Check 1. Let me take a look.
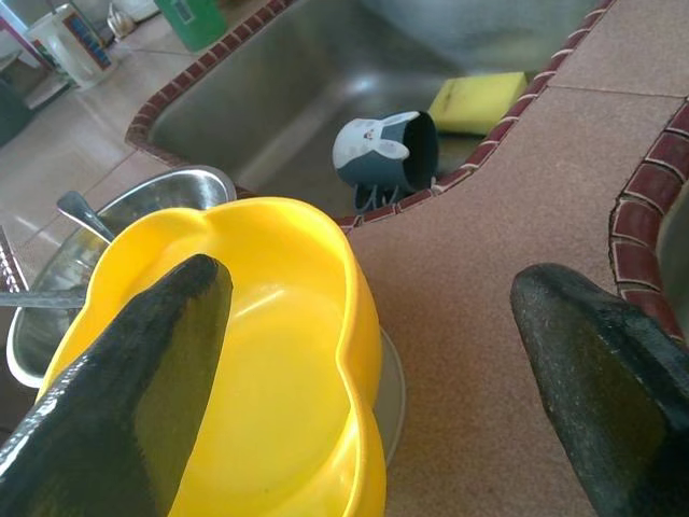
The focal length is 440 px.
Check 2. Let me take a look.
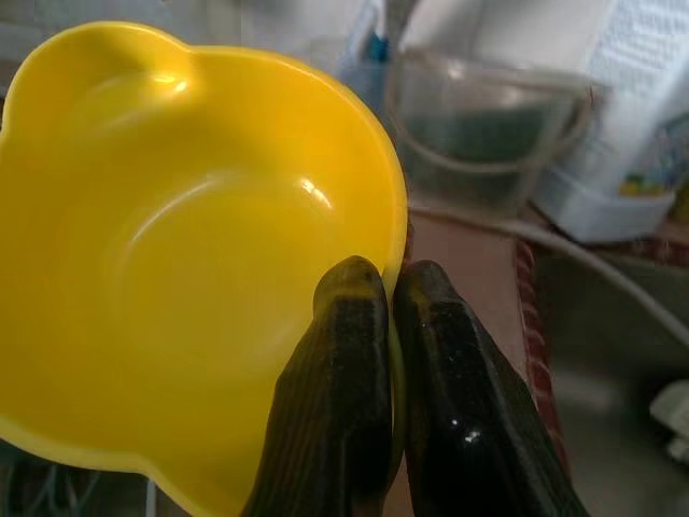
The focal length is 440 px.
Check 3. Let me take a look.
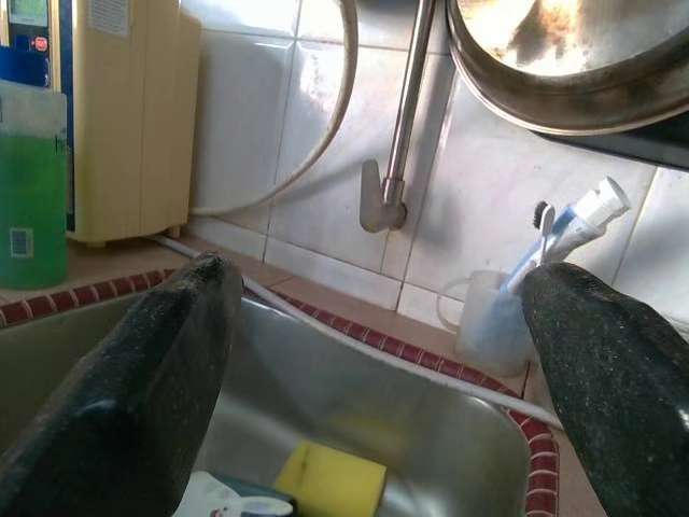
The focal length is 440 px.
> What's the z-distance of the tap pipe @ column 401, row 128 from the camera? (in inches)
Seen from the camera, the tap pipe @ column 401, row 128 lies at a depth of 16.8 inches.
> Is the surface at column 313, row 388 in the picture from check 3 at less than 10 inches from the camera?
No
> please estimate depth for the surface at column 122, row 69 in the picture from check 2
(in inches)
In camera coordinates, the surface at column 122, row 69 in the picture from check 2 has a depth of 5.5 inches.
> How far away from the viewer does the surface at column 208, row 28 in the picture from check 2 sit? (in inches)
From where the picture was taken, the surface at column 208, row 28 in the picture from check 2 is about 14.4 inches away.
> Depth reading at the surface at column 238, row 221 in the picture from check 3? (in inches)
In camera coordinates, the surface at column 238, row 221 in the picture from check 3 has a depth of 22.7 inches.
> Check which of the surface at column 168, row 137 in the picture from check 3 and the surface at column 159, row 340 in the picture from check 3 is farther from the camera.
Looking at the surface at column 168, row 137 in the picture from check 3 and the surface at column 159, row 340 in the picture from check 3, the one further back is the surface at column 168, row 137 in the picture from check 3.
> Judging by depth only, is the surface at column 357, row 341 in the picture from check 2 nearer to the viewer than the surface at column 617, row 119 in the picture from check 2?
Yes
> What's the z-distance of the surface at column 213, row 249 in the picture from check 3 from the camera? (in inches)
The camera is separated from the surface at column 213, row 249 in the picture from check 3 by 22.6 inches.
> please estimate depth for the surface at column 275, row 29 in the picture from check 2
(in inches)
Along the camera's viewing axis, the surface at column 275, row 29 in the picture from check 2 is 14.0 inches out.
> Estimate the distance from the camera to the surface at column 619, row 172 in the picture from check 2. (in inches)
The distance between the camera and the surface at column 619, row 172 in the picture from check 2 comes out to 10.5 inches.
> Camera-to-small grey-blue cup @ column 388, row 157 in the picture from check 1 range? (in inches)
Along the camera's viewing axis, the small grey-blue cup @ column 388, row 157 in the picture from check 1 is 16.5 inches out.
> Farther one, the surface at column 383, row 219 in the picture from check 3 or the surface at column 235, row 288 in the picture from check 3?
For the surface at column 383, row 219 in the picture from check 3 versus the surface at column 235, row 288 in the picture from check 3, the deeper object is the surface at column 383, row 219 in the picture from check 3.
